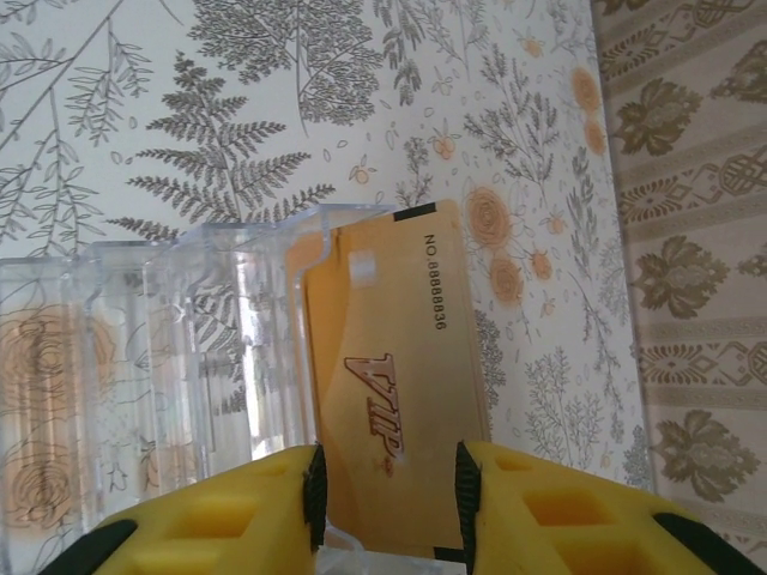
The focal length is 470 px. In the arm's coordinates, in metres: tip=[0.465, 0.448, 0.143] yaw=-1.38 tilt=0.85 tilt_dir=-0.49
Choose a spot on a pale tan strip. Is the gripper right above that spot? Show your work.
Pale tan strip: pixel (696, 330)
Going straight down, the gripper lands at: (218, 422)
Offset right in the image ≈ 0.359 m
Offset up in the image ≈ 0.048 m
Image right, in the arm's axes = (cos(yaw), sin(yaw)) = (cos(-1.38), sin(-1.38)) = (0.190, -0.982)
Image up, in the arm's axes = (-sin(yaw), cos(yaw)) = (0.982, 0.190)
Move = offset right × image right + offset up × image up = 0.359 × (0.190, -0.982) + 0.048 × (0.982, 0.190) = (0.115, -0.343) m
Goal = tip + move = (0.465, 0.448) + (0.115, -0.343) = (0.580, 0.105) m
Length of the move = √(0.115² + (-0.343)²) = 0.362 m
Lined up (within 0.02 m)? 0.362 ≥ 0.02, so no
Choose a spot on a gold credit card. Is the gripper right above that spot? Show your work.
Gold credit card: pixel (387, 300)
Going straight down, the gripper lands at: (218, 422)
Offset right in the image ≈ 0.015 m
Offset up in the image ≈ 0.037 m
Image right, in the arm's axes = (cos(yaw), sin(yaw)) = (cos(-1.38), sin(-1.38)) = (0.190, -0.982)
Image up, in the arm's axes = (-sin(yaw), cos(yaw)) = (0.982, 0.190)
Move = offset right × image right + offset up × image up = 0.015 × (0.190, -0.982) + 0.037 × (0.982, 0.190) = (0.039, -0.008) m
Goal = tip + move = (0.465, 0.448) + (0.039, -0.008) = (0.504, 0.440) m
Length of the move = √(0.039² + (-0.008)²) = 0.040 m
Lined up (within 0.02 m)? 0.040 ≥ 0.02, so no
